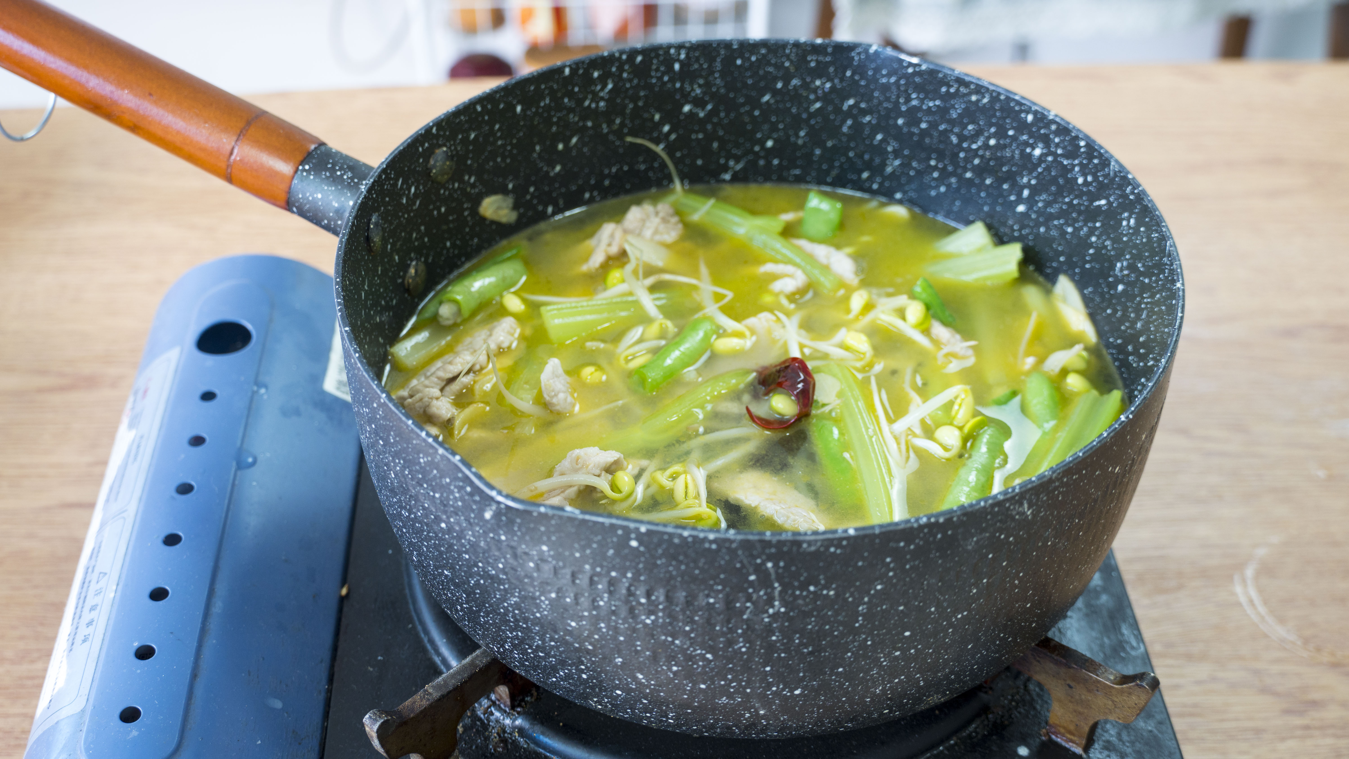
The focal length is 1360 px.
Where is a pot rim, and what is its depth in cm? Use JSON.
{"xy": [731, 531], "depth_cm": 29.4}
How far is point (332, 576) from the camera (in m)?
0.41
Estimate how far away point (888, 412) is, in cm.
43.3
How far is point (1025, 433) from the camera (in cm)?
42.8
